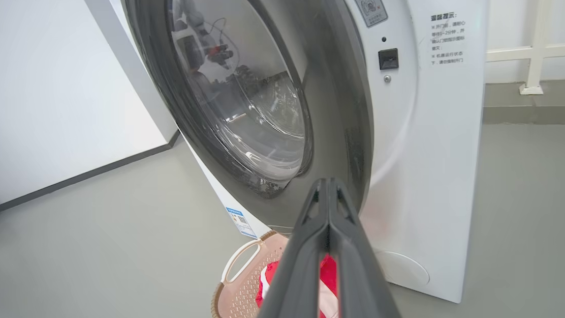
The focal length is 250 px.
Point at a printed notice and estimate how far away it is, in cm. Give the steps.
Position in the image: (447, 25)
Endpoints: (448, 12), (448, 64)
Apparent size = 64 - 12 = 52 px
Real size: about 4.9 cm
Distance = focal length * real size / apparent size = 250 * 4.9 / 52 = 23.6 cm
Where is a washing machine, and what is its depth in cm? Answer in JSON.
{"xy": [382, 47], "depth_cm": 29.7}
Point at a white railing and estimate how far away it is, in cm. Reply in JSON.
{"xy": [542, 50], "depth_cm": 92.9}
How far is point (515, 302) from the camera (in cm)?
47.5
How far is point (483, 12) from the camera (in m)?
0.223
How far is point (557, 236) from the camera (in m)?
0.563
